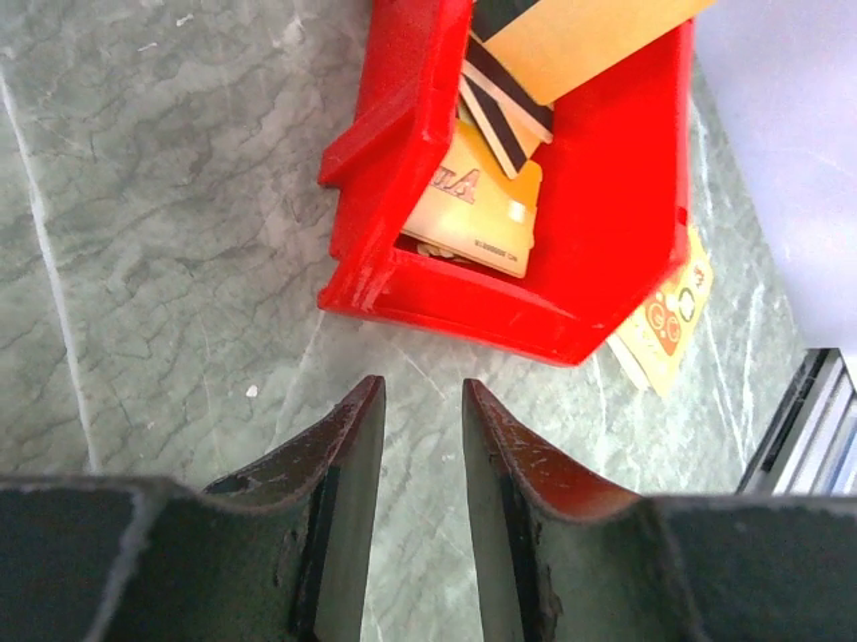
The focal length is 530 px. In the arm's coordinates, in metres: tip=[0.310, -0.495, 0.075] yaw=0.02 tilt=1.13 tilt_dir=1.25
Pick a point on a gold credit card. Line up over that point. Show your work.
Gold credit card: pixel (474, 213)
Spot straight below the gripper: (342, 394)
Error right in the image ≈ 0.051 m
Error up in the image ≈ 0.076 m
Image right, in the arm's axes = (cos(yaw), sin(yaw)) = (cos(0.02), sin(0.02)) = (1.000, 0.020)
Image up, in the arm's axes = (-sin(yaw), cos(yaw)) = (-0.020, 1.000)
Move = error right × image right + error up × image up = 0.051 × (1.000, 0.020) + 0.076 × (-0.020, 1.000) = (0.049, 0.077) m
Target = tip + move = (0.310, -0.495) + (0.049, 0.077) = (0.359, -0.418) m
Distance to move = √(0.049² + 0.077²) = 0.091 m
Already lined up (within 0.02 m)? 0.091 ≥ 0.02, so no
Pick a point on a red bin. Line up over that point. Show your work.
Red bin: pixel (611, 220)
Spot straight below the gripper: (342, 394)
Error right in the image ≈ 0.094 m
Error up in the image ≈ 0.071 m
Image right, in the arm's axes = (cos(yaw), sin(yaw)) = (cos(0.02), sin(0.02)) = (1.000, 0.020)
Image up, in the arm's axes = (-sin(yaw), cos(yaw)) = (-0.020, 1.000)
Move = error right × image right + error up × image up = 0.094 × (1.000, 0.020) + 0.071 × (-0.020, 1.000) = (0.093, 0.073) m
Target = tip + move = (0.310, -0.495) + (0.093, 0.073) = (0.403, -0.422) m
Distance to move = √(0.093² + 0.073²) = 0.118 m
Already lined up (within 0.02 m)? 0.118 ≥ 0.02, so no
